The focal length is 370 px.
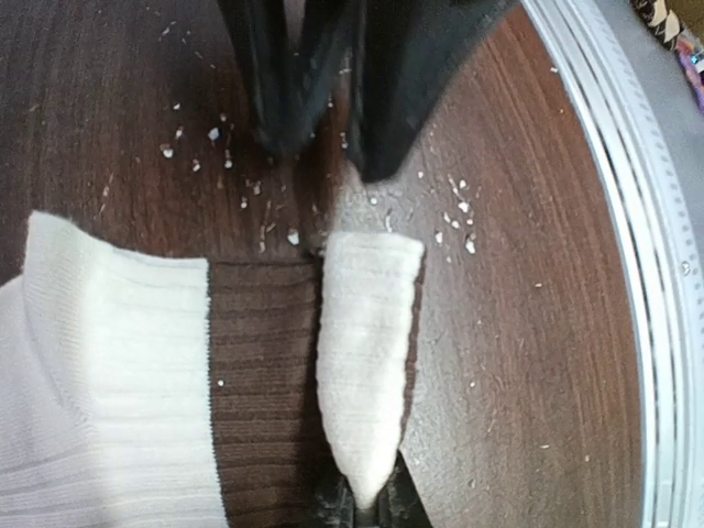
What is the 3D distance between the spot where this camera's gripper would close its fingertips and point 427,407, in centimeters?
2.8

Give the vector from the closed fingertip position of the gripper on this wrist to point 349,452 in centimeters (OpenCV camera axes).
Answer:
(-0.4, -1.2, -1.5)

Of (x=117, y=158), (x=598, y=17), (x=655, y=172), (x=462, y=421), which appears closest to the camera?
(x=117, y=158)

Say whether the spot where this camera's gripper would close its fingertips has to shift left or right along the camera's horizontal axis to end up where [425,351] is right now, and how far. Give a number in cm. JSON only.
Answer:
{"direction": "right", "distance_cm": 1.9}

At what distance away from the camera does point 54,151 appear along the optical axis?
0.263 ft

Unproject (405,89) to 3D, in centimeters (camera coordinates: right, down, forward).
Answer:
(0.8, -3.5, 6.4)

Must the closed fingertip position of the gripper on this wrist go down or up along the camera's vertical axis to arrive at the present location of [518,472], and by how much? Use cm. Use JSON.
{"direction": "down", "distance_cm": 2.1}

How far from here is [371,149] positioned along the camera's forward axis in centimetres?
7.3

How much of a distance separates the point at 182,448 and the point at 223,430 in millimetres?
12

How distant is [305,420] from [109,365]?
0.177 ft

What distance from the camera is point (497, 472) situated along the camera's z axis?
114mm

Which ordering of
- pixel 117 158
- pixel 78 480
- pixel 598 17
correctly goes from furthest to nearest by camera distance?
1. pixel 598 17
2. pixel 117 158
3. pixel 78 480

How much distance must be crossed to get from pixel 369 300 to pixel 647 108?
0.30 metres

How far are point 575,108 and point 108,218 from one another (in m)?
0.23

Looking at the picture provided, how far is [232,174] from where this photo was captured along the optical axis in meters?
0.10

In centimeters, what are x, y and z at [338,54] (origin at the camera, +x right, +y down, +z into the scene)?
(-0.7, -6.3, 9.3)

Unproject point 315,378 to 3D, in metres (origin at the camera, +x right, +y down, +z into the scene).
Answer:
(-0.013, 0.028, 0.097)

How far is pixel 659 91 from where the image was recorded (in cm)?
24.7

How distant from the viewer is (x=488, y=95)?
0.476ft

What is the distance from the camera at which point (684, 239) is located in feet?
0.65

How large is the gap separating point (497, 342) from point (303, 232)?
0.08m

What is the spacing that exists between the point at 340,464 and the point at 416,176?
3.62 inches

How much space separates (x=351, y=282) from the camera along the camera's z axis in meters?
0.09

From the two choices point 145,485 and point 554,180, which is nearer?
point 145,485

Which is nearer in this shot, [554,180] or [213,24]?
[213,24]

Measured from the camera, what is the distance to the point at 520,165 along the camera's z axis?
143 millimetres

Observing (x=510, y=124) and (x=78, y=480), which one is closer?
(x=78, y=480)
